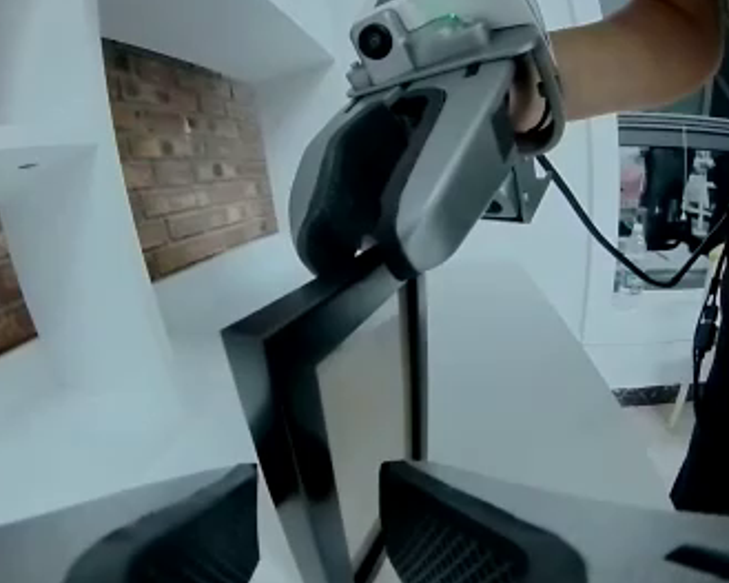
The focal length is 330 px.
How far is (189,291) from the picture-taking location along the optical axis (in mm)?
544

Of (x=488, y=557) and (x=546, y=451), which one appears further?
(x=546, y=451)

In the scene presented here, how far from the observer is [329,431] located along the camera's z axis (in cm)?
9.8

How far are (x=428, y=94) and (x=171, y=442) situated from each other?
30.3 centimetres

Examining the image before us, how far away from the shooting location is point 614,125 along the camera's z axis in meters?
0.913

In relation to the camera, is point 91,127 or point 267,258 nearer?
point 91,127

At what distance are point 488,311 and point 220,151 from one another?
767mm

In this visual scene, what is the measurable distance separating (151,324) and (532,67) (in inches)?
11.91

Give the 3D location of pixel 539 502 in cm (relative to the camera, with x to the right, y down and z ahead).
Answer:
(4.5, 5.2, 7.2)

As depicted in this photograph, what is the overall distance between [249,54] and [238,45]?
0.061 meters

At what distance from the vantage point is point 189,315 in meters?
0.476

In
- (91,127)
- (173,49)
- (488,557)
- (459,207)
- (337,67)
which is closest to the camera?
(488,557)

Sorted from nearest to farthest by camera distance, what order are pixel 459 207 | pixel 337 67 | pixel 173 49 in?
pixel 459 207, pixel 173 49, pixel 337 67

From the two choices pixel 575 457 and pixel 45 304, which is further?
pixel 45 304

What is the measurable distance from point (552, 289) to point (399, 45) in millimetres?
1177

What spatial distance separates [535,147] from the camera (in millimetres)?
162

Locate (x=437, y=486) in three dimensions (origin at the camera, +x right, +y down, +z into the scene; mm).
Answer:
(22, 56, 89)

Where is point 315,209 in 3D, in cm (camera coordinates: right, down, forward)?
(-1.8, -3.1, 12.3)

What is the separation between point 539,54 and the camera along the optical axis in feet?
0.429

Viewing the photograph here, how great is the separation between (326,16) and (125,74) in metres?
0.514

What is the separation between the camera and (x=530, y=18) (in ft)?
0.403

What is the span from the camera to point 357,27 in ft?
0.487

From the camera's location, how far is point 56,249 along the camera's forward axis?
0.757ft
